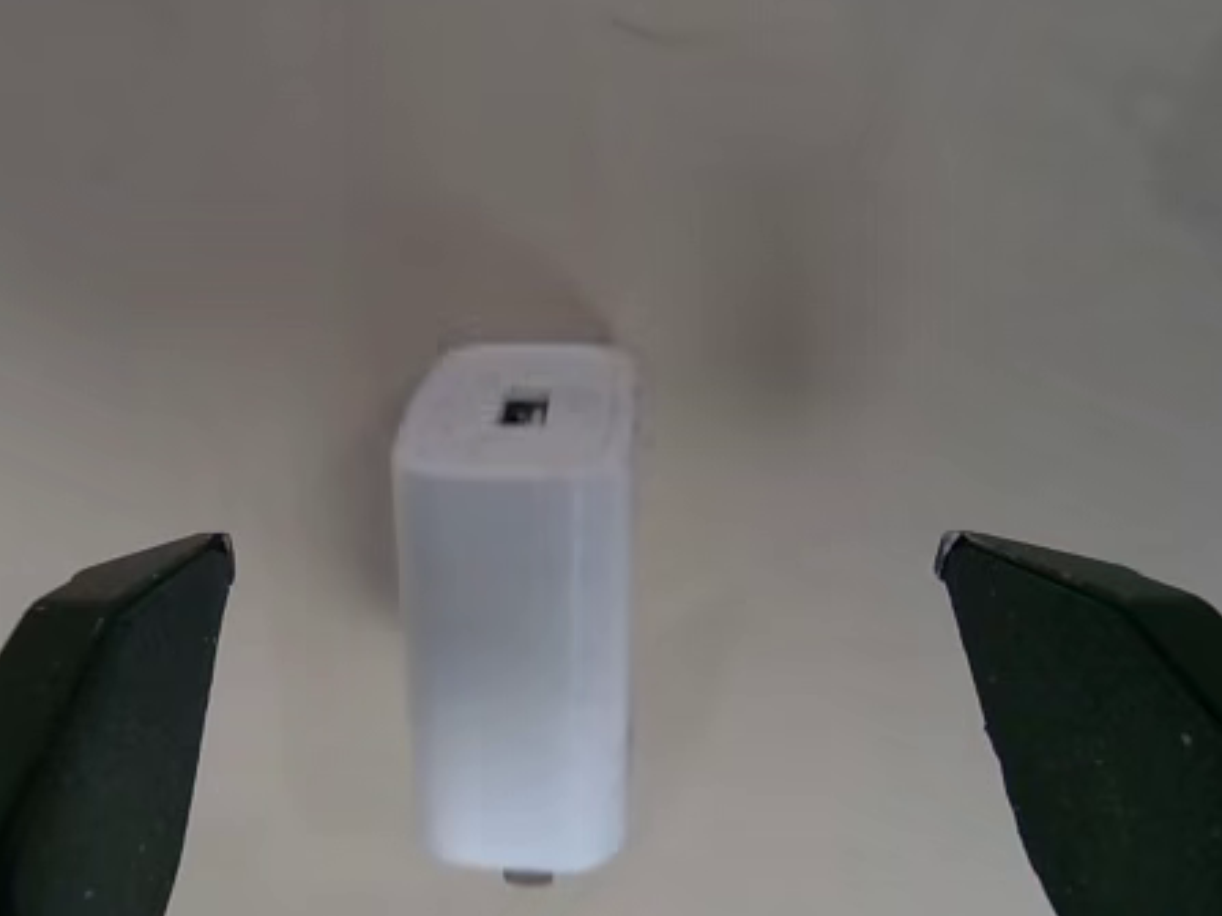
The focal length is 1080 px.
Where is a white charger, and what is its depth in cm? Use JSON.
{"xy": [518, 602], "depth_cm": 10.8}
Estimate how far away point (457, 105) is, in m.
0.121
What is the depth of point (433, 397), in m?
0.120
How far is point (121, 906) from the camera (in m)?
0.074
